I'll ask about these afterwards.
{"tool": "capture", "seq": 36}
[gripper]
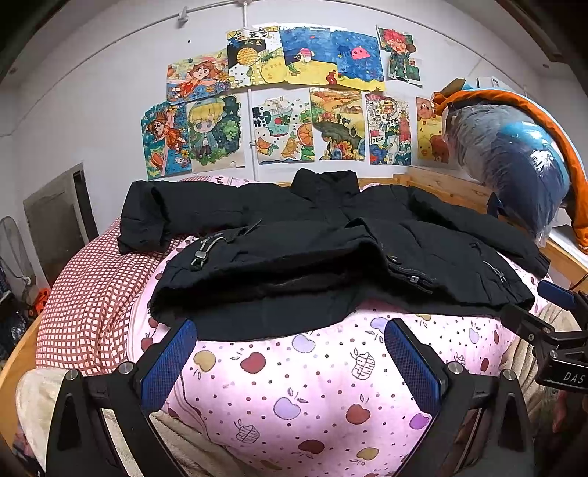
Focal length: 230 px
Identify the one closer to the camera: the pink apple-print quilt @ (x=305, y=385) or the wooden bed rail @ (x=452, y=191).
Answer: the pink apple-print quilt
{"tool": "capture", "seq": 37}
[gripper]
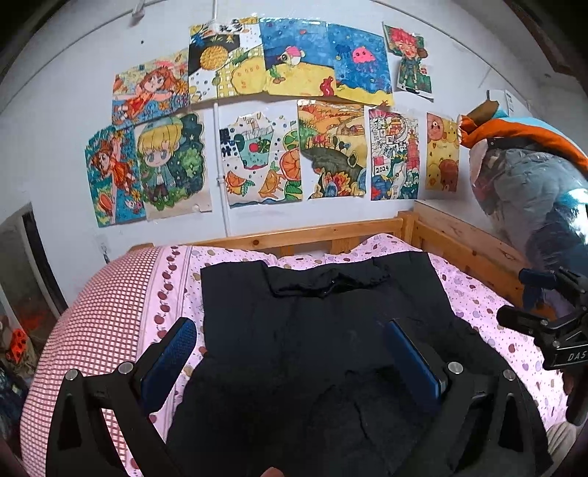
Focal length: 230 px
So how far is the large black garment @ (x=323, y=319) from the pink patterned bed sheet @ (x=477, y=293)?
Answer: Approximately 39.1 cm.
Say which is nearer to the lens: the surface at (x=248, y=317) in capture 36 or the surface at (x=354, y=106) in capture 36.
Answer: The nearer one is the surface at (x=248, y=317) in capture 36.
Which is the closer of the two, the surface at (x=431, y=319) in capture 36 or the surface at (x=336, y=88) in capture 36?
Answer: The surface at (x=431, y=319) in capture 36 is closer.
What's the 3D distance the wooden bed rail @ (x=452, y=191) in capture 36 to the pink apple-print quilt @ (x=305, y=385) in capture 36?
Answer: approx 88.8 cm
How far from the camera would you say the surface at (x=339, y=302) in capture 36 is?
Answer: The camera is 19.0 cm from the surface at (x=339, y=302) in capture 36.
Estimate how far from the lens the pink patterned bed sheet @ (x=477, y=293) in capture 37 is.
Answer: Maybe 39.0 cm.
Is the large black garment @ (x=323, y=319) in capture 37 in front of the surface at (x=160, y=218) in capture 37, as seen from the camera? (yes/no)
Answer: yes
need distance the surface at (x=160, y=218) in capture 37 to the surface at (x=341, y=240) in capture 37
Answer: My estimate is 66.4 cm.
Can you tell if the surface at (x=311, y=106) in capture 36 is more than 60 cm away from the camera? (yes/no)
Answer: yes
